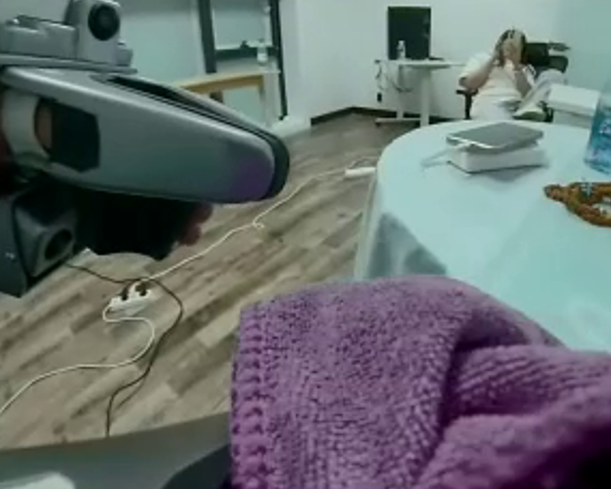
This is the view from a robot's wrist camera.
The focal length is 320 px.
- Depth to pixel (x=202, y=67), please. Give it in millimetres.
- 2953 millimetres from the camera.
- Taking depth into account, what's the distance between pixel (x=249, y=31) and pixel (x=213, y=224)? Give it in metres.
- approx 2.453 metres
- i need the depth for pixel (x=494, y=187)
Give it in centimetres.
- It's roughly 34.9 centimetres from the lens.
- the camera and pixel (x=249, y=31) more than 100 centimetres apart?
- Yes.
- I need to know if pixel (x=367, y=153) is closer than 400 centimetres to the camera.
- Yes.
